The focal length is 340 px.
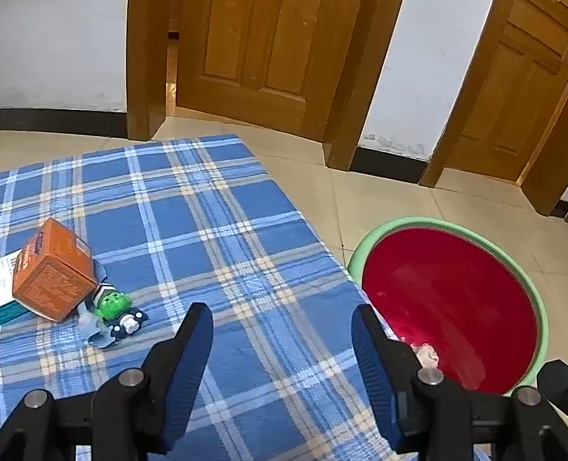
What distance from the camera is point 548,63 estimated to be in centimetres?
125.6

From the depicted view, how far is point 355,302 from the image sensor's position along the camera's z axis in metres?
0.275

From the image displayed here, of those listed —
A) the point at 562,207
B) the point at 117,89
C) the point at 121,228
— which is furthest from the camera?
the point at 562,207

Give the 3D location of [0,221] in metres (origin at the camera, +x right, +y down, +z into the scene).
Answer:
(-0.281, -0.008, 0.255)

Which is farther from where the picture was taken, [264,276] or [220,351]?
[264,276]

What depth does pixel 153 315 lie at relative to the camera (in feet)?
0.763

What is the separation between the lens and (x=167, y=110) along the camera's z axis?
1.577 metres

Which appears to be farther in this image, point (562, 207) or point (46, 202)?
point (562, 207)

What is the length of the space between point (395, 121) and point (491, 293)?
1.074 metres

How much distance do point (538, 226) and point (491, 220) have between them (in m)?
0.400

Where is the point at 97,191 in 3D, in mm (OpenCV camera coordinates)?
(-190, -39, 314)

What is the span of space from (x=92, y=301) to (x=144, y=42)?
3.958 ft

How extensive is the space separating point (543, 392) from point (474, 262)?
0.312m

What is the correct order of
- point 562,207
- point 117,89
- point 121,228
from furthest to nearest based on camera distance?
point 562,207
point 117,89
point 121,228

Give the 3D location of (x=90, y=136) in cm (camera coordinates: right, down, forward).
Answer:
(-87.5, -41.9, 133.5)

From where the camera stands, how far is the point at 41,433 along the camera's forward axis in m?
0.051

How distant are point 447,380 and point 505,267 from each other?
0.379 metres

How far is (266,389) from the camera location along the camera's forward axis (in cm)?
20.9

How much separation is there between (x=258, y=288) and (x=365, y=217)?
105.9 centimetres

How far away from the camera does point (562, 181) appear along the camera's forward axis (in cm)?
143.8

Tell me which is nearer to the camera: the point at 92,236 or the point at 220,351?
the point at 220,351

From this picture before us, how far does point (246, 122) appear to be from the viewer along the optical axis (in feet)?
5.291

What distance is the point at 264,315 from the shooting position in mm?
252
